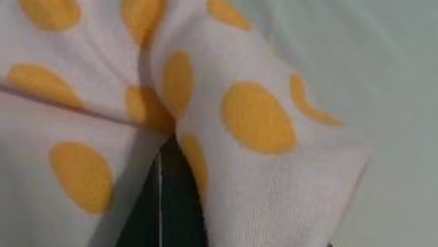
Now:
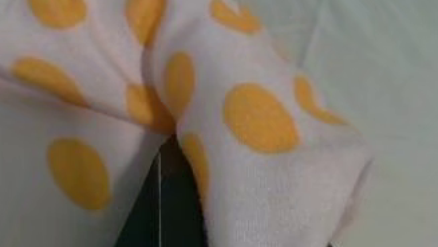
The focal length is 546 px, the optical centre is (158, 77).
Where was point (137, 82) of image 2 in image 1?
moved
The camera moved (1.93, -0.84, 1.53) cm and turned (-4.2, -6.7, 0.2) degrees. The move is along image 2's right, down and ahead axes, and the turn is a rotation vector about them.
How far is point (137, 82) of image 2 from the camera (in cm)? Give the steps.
In image 1: it moved, so can't triangulate
Depth ≈ 11.1 cm
